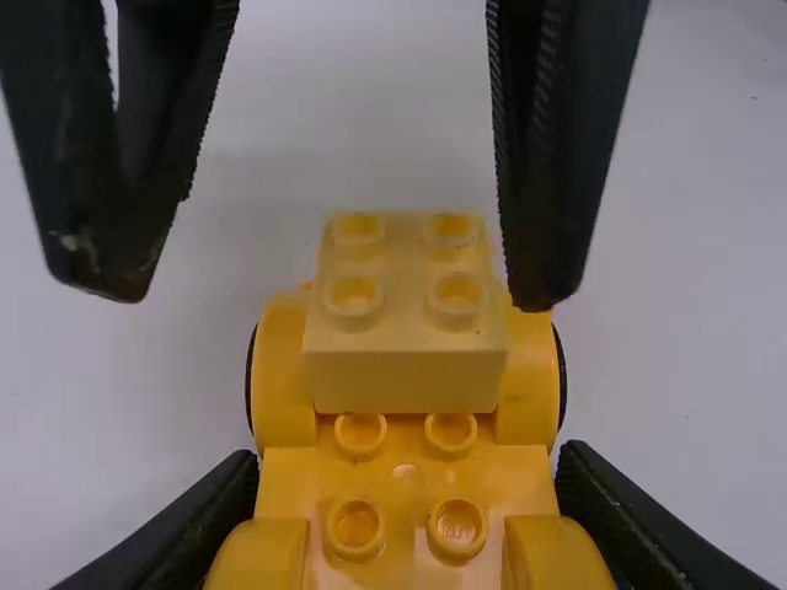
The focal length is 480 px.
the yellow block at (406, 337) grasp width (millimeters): 32
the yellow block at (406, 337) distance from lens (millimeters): 78
